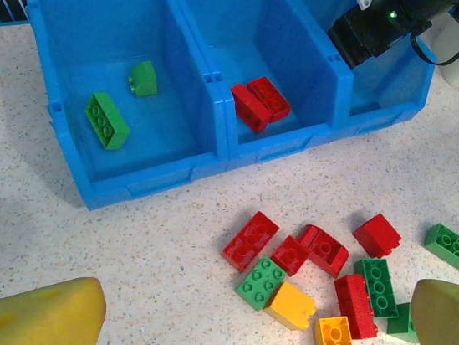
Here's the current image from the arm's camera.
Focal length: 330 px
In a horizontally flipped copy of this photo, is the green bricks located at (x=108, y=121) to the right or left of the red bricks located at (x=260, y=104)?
Right

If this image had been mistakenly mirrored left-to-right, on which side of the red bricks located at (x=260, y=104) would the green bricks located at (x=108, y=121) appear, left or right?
Right

